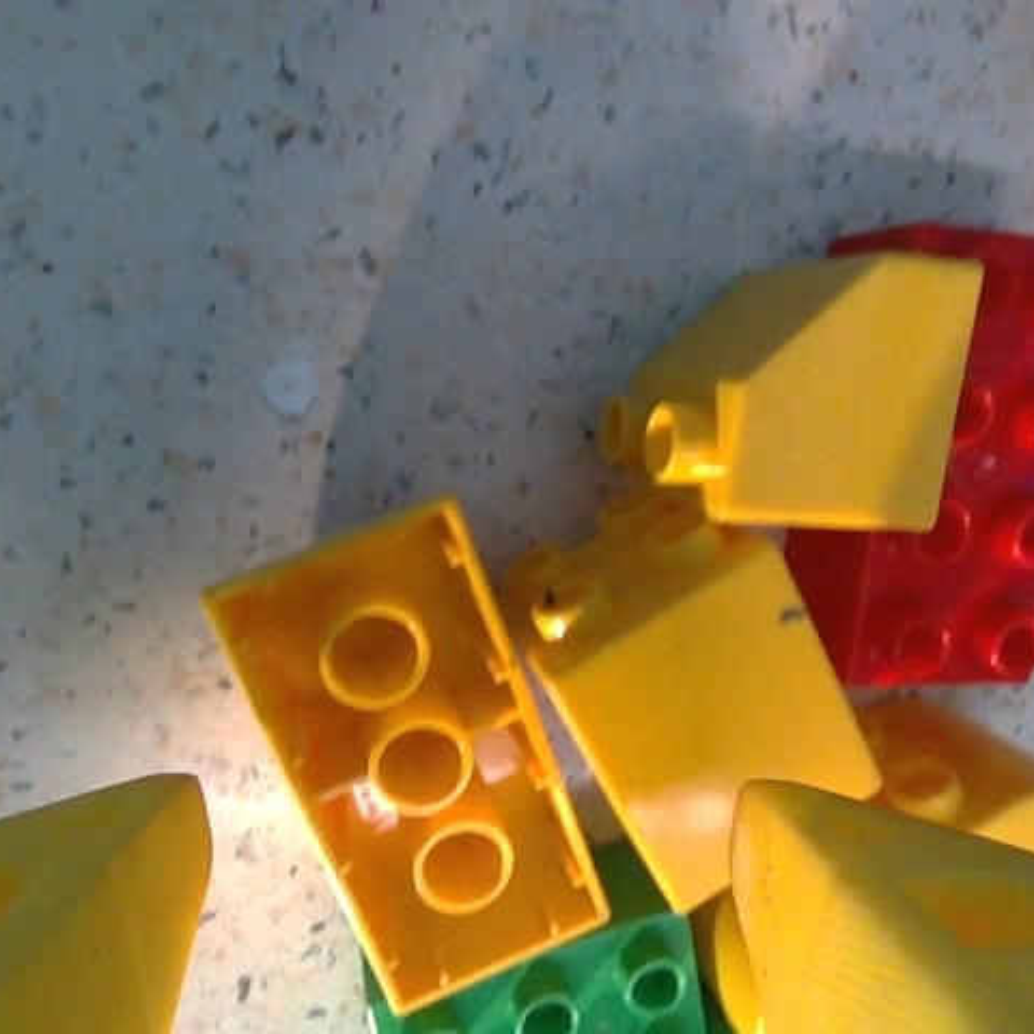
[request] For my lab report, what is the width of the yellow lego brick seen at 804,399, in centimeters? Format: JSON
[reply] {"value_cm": 4.0}
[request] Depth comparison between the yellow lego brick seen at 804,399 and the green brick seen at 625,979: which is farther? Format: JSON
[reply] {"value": "green brick"}
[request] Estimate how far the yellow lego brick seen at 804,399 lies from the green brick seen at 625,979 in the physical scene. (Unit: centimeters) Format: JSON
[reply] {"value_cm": 8.2}
